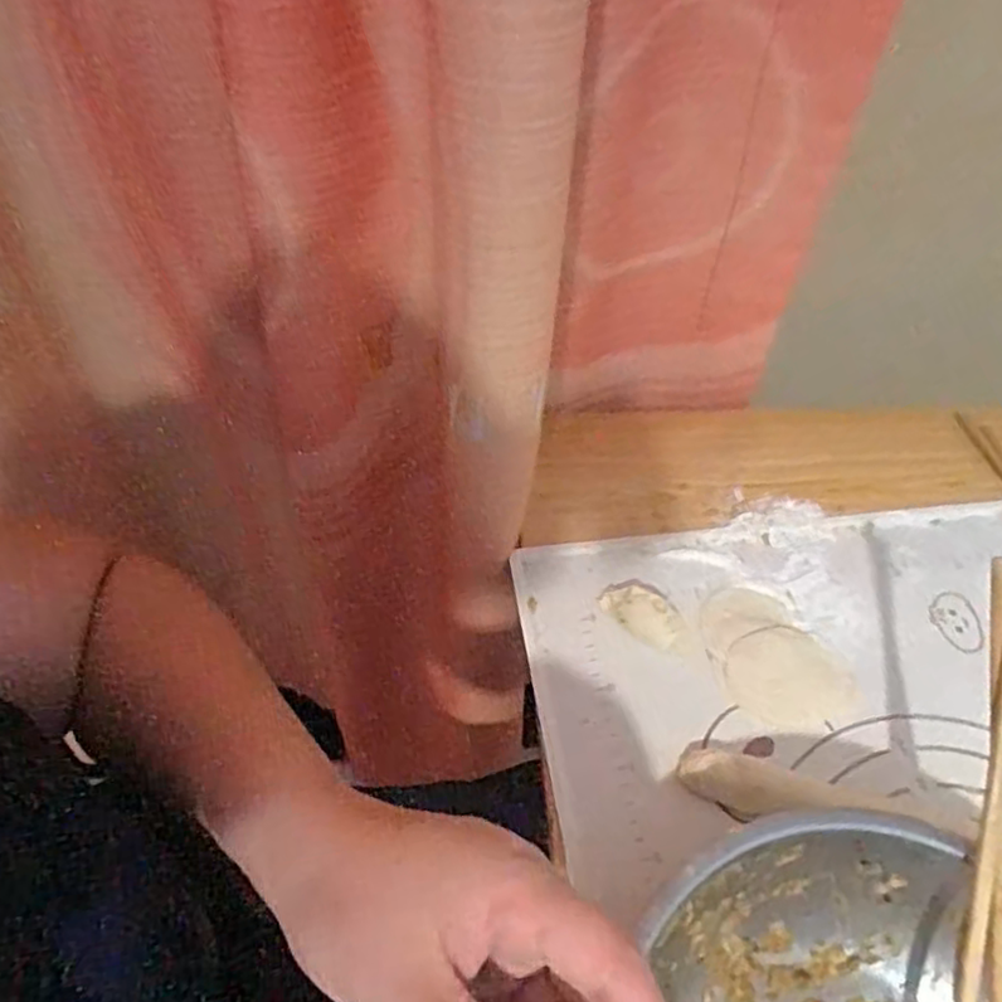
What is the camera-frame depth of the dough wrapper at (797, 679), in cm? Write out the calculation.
Edge pixels: (724, 680), (851, 680)
True size parallel to the image plane ≈ 7.4 cm
Size in pixels = 851 - 724 = 127 px
Focal length ≈ 760 px
Distance = focal length · true size / size in pixels = 760 · 7.4 / 127 = 44.3 cm
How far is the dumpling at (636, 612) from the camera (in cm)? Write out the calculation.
Edge pixels: (612, 586), (681, 645)
True size parallel to the image plane ≈ 5.6 cm
Size in pixels = √((681 - 612)² + (645 - 586)²) = 91 px
Distance = focal length · true size / size in pixels = 760 · 5.6 / 91 = 46.8 cm
